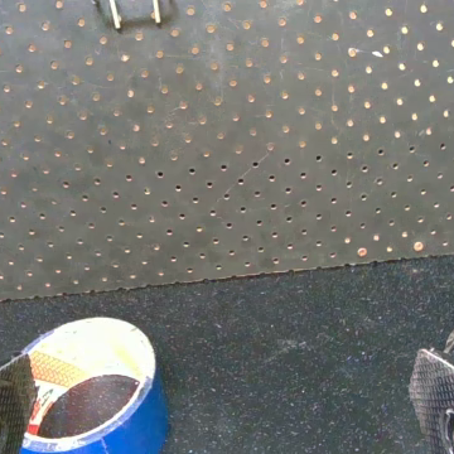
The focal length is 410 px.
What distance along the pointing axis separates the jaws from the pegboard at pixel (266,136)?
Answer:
About 9.8 in, forward only.
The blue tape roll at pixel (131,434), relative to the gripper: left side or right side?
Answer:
Looks like left.
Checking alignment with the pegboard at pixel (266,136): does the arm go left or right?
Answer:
Right, judging by the image.
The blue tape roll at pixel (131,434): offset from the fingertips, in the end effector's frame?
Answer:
Move 1.9 in to the left, 4.7 in down and 2.5 in forward.
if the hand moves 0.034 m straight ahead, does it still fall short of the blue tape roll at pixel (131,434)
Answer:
yes
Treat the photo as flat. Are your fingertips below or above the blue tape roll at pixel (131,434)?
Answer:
The fingertips appear above the blue tape roll at pixel (131,434) in the photo.
